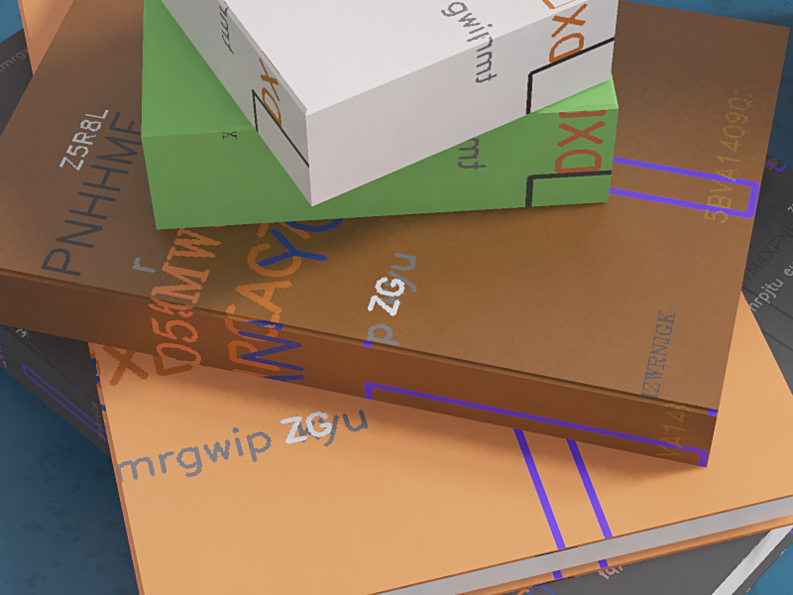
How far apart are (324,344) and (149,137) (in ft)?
0.192

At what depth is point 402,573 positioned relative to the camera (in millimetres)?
400

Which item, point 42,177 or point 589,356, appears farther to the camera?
point 42,177

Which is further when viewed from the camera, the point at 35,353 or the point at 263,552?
the point at 35,353

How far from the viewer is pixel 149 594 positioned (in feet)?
1.304

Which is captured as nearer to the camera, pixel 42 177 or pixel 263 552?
pixel 263 552

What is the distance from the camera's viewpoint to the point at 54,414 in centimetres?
47.0

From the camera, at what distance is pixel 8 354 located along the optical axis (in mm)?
470

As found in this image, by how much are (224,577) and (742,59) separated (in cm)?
18.0

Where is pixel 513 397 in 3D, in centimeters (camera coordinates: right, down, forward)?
(2.5, 2.2, 41.4)

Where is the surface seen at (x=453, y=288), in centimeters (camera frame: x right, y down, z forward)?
(1.3, -0.2, 42.2)

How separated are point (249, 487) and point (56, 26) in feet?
0.515

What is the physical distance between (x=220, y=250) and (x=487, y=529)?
3.43 inches

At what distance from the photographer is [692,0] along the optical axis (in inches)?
22.13

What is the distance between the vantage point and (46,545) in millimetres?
447

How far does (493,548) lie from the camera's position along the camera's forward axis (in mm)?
403

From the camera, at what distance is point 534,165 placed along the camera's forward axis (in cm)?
42.5

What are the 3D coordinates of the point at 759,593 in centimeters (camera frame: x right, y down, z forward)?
(8.3, 6.7, 43.6)

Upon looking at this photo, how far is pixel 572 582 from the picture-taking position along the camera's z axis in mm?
413

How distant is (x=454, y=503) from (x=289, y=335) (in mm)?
51
